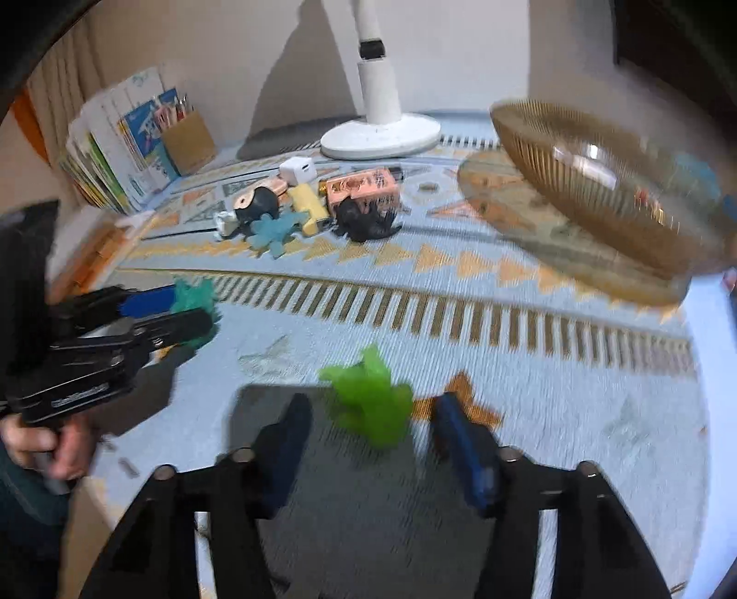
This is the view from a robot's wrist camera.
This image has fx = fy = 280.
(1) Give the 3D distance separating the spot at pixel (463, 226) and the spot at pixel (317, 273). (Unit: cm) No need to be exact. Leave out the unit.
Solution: 11
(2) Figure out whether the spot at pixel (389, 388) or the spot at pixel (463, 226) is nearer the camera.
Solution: spot at pixel (389, 388)
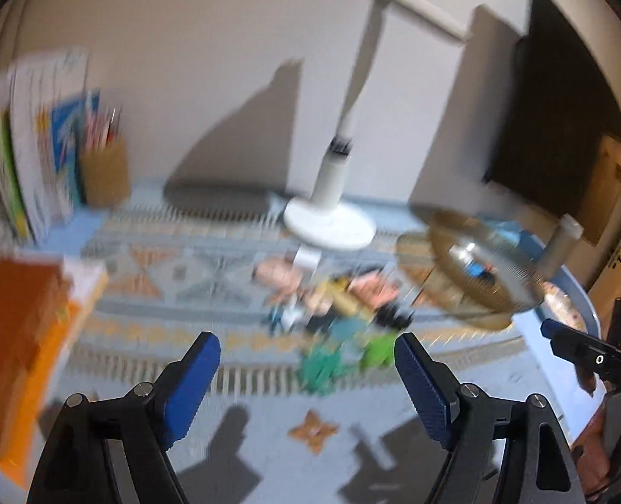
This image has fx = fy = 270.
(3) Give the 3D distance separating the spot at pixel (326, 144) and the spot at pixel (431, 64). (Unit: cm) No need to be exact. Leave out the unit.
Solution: 27
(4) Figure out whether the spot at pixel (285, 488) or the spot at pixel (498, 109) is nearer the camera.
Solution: spot at pixel (285, 488)
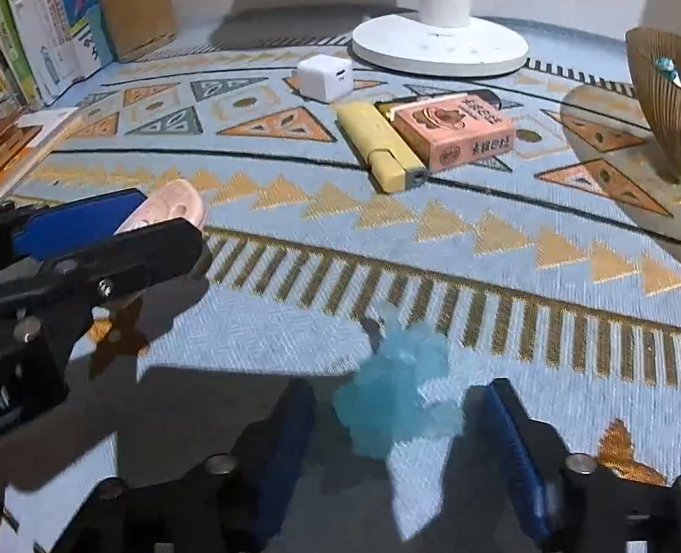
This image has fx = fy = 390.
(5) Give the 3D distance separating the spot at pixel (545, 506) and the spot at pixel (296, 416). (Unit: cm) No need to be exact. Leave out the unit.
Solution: 6
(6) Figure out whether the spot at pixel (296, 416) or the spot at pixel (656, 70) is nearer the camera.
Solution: spot at pixel (296, 416)
